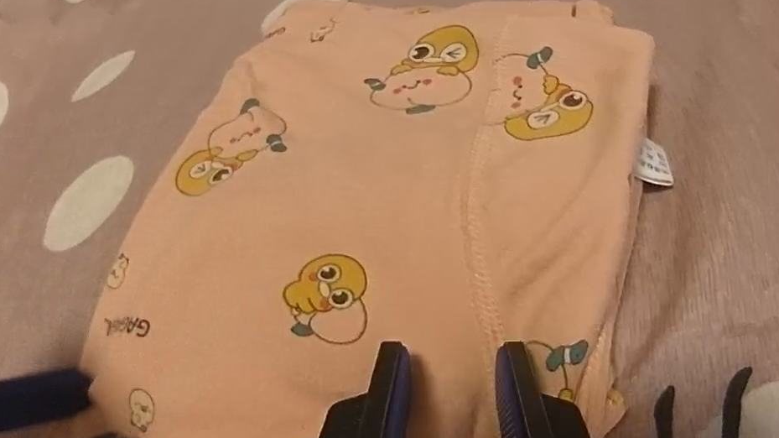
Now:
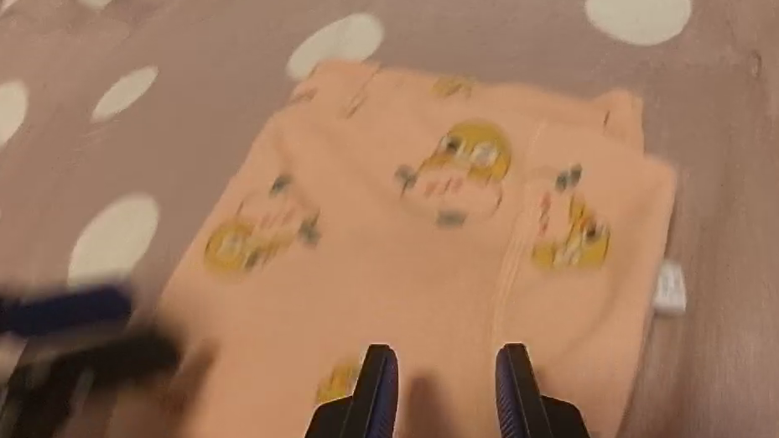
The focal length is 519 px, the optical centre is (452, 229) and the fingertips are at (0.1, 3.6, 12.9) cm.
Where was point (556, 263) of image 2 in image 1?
[532, 125]
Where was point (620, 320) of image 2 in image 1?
[606, 178]
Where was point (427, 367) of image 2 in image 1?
[399, 247]
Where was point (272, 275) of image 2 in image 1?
[241, 182]
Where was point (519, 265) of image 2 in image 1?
[493, 139]
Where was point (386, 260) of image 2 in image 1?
[355, 153]
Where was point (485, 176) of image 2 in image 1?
[455, 70]
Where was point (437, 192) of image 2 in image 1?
[406, 89]
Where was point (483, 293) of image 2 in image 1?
[456, 170]
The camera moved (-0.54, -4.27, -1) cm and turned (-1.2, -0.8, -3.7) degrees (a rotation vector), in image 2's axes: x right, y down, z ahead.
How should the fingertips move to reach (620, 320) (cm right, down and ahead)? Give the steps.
In image 1: (606, 178)
Lens distortion: small
Corrected for the turn = (606, 178) rotated by (1.2, 0.8, 3.7) degrees = (618, 177)
Disparity in y = 177 - 320 = -143 px
Pixels from centre = 177 - 229 = -52 px
Depth = (focal length * move down - pixels from centre * move ahead) / disparity = (519 * (-4.27) - (-52) * (-1)) / (-143) = (-2216.13 - 52) / (-143) = -2268.13 / (-143) = 15.9 cm
Right of the camera ~ 5.4 cm
Down from the camera ~ 2.9 cm
From the fingertips = (right, down, depth) - fingertips = (5.4, 2.9, 15.9) - (0.1, 3.6, 12.9) = (5.3, -0.7, 3.0) cm
Would closing now pinch that exact spot? no
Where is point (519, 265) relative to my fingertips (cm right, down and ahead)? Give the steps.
In image 1: (493, 139)
Lens distortion: small
Corrected for the turn = (493, 139) rotated by (1.2, 0.8, 3.7) degrees = (507, 131)
Disparity in y = 131 - 265 = -134 px
Pixels from centre = 131 - 229 = -98 px
Depth = (focal length * move down - pixels from centre * move ahead) / disparity = (519 * (-4.27) - (-98) * (-1)) / (-134) = (-2216.13 - 98) / (-134) = -2314.13 / (-134) = 17.3 cm
Right of the camera = (x - centre x) * depth / focal length = (519 - 452) * 17.3 / 519 = 2.2 cm
Down from the camera = (y - centre y) * depth / focal length = (265 - 229) * 17.3 / 519 = 1.2 cm
From the fingertips = (right, down, depth) - fingertips = (2.2, 1.2, 17.3) - (0.1, 3.6, 12.9) = (2.1, -2.4, 4.4) cm
Would closing now pinch that exact spot? no
